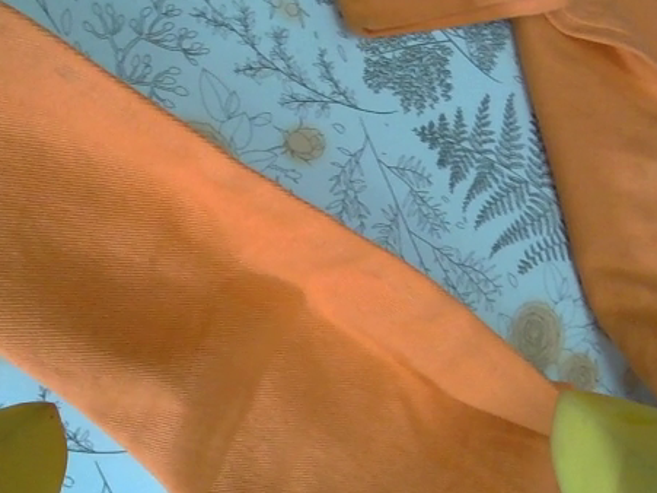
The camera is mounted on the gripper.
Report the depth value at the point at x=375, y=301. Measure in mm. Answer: 261 millimeters
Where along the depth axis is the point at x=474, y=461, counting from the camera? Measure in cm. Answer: 30.4 centimeters
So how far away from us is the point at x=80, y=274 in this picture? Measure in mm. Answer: 220 millimeters
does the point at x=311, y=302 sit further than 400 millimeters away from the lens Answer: no
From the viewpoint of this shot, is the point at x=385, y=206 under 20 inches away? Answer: yes
